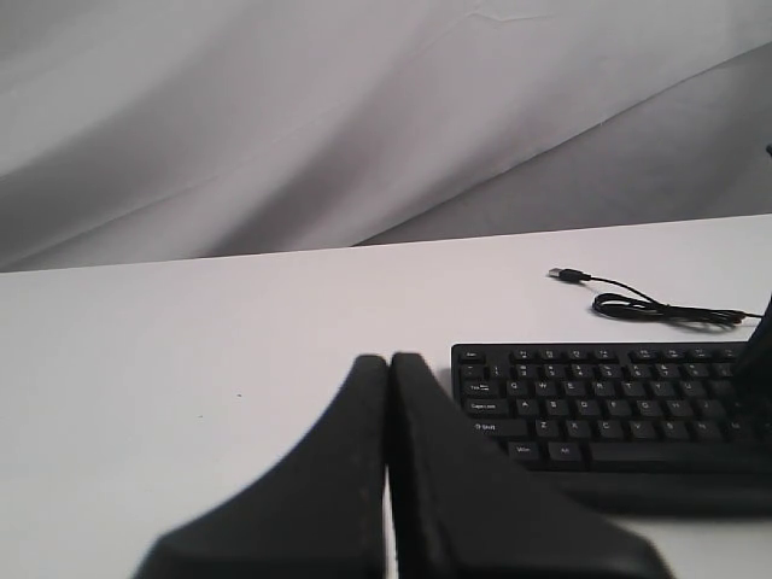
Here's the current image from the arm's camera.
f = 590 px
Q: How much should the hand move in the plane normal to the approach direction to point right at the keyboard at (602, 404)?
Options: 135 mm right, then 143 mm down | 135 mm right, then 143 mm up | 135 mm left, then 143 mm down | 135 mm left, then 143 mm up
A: 135 mm right, then 143 mm down
